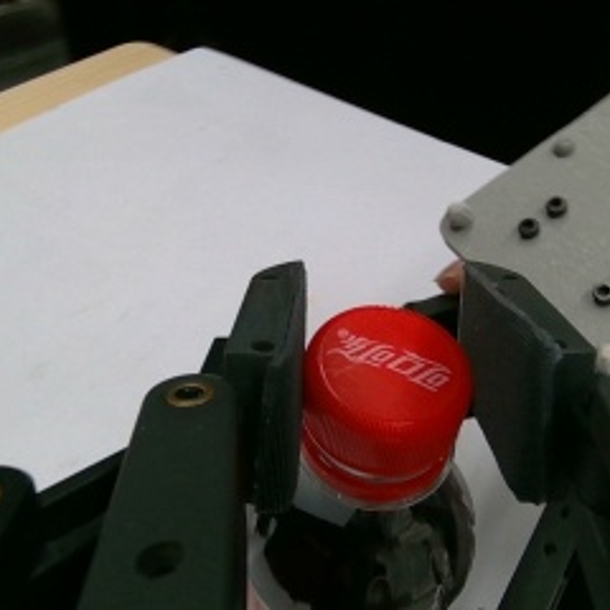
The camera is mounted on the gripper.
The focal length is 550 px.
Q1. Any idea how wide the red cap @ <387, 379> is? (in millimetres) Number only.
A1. 27

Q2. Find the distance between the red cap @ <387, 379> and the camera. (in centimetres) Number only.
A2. 9.2

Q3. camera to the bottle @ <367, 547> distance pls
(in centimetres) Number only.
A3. 12.9

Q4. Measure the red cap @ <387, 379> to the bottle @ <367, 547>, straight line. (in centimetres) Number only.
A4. 5.8

